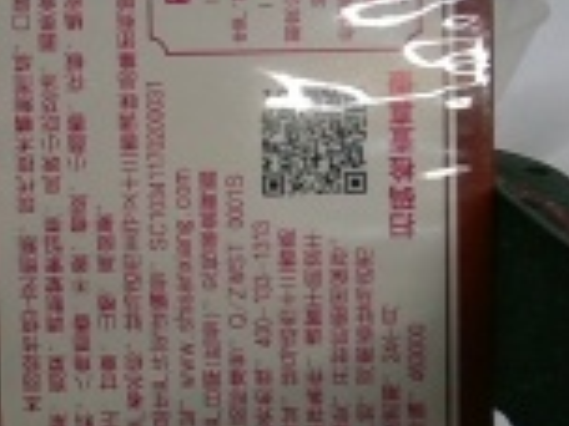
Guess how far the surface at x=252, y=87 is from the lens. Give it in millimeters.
78
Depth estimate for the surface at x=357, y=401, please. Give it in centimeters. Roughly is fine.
8
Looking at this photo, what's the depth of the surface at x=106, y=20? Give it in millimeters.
75
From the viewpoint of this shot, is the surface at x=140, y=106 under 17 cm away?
Yes.
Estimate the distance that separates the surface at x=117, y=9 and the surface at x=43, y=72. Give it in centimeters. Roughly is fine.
1
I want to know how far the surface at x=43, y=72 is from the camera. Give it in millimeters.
74
